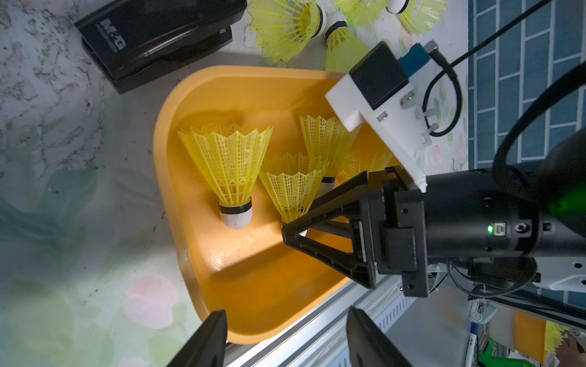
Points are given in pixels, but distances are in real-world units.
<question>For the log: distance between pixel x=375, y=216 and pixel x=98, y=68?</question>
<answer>I'd say 202 mm.</answer>
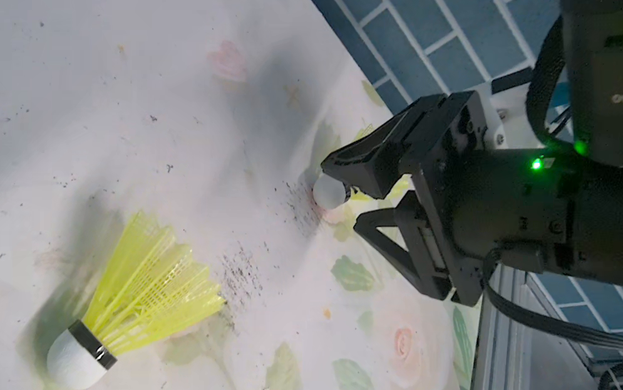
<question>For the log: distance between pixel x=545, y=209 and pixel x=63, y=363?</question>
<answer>I'd say 219 mm.</answer>
